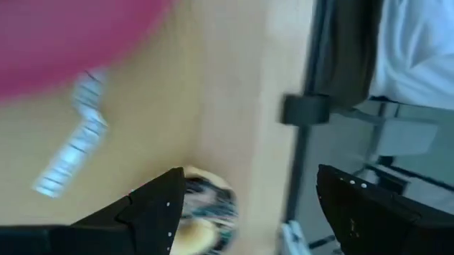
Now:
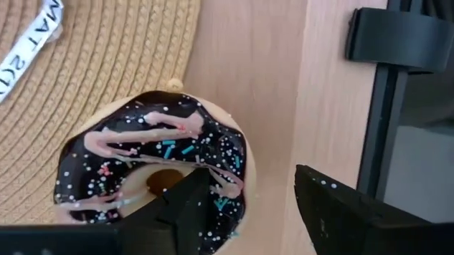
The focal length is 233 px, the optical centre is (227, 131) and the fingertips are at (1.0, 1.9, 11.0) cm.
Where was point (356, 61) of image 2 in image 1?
[287, 124]
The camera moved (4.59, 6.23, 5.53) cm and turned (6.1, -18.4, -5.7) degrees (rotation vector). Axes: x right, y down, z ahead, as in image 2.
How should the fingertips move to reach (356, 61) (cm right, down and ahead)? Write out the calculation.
In image 1: (287, 124)
Lens distortion: small
With the camera's turn undone = (287, 124) rotated by (-6.1, 18.4, 5.7) degrees = (377, 161)
Parallax in y = 161 - 61 = 100 px
Pixels from centre = 161 - 131 = 30 px
Depth = (focal length × move down - pixels from centre × move ahead) / parallax = (233 × 6.23 - 30 × 5.53) / 100 = (1451.59 - 165.9) / 100 = 1285.69 / 100 = 12.9 cm
Right of the camera = (x - centre x) × depth / focal length = (356 - 227) × 12.9 / 233 = 7.1 cm
Down from the camera = (y - centre y) × depth / focal length = (61 - 131) × 12.9 / 233 = -3.9 cm
From the fingertips = (right, down, depth) - fingertips = (7.1, -3.9, 12.9) - (1.0, 1.9, 11.0) = (6.1, -5.8, 1.9) cm
Between the fingers? no
